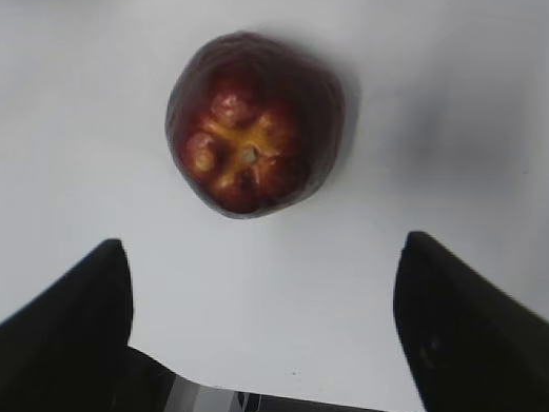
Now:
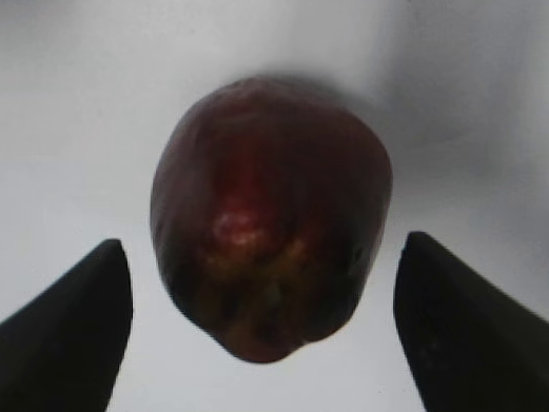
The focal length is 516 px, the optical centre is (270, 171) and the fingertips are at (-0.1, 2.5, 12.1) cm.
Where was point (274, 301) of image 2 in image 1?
[250, 161]
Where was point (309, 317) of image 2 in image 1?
[273, 176]
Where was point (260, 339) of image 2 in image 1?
[239, 189]
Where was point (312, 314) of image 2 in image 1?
[275, 174]
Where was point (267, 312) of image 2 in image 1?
[244, 168]
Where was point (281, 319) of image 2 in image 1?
[255, 176]
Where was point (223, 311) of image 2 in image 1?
[214, 165]
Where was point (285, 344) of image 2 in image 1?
[256, 194]
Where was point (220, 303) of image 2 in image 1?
[212, 159]
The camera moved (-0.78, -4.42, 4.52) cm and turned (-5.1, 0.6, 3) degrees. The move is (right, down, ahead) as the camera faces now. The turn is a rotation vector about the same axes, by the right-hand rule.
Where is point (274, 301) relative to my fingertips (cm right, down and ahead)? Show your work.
Match in image 1: (250, 161)
Lens distortion: small
Without the rotation = (250, 161) rotated by (5.1, -0.6, -3) degrees = (243, 116)
Parallax in y = 116 - 301 = -185 px
Pixels from centre = 116 - 171 = -55 px
Depth = (focal length × move down - pixels from centre × move ahead) / parallax = (516 × (-4.42) - (-55) × 4.52) / (-185) = (-2280.72 - (-248.6)) / (-185) = -2032.12 / (-185) = 11.0 cm
Right of the camera = (x - centre x) × depth / focal length = (274 - 270) × 11.0 / 516 = 0.1 cm
Down from the camera = (y - centre y) × depth / focal length = (301 - 171) × 11.0 / 516 = 2.8 cm
Offset = (right, down, depth) - fingertips = (0.1, 2.8, 11.0) - (-0.1, 2.5, 12.1) = (0.2, 0.3, -1.1) cm
Between the fingers? yes
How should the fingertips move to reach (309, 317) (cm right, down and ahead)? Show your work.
Match in image 1: (273, 176)
Lens distortion: small
Without the rotation = (273, 176) rotated by (5.1, -0.6, -3) degrees = (267, 130)
Parallax in y = 130 - 317 = -187 px
Pixels from centre = 130 - 171 = -41 px
Depth = (focal length × move down - pixels from centre × move ahead) / parallax = (516 × (-4.42) - (-41) × 4.52) / (-187) = (-2280.72 - (-185.32)) / (-187) = -2095.4 / (-187) = 11.2 cm
Right of the camera = (x - centre x) × depth / focal length = (309 - 270) × 11.2 / 516 = 0.8 cm
Down from the camera = (y - centre y) × depth / focal length = (317 - 171) × 11.2 / 516 = 3.2 cm
Offset = (right, down, depth) - fingertips = (0.8, 3.2, 11.2) - (-0.1, 2.5, 12.1) = (0.9, 0.7, -0.9) cm
Between the fingers? yes
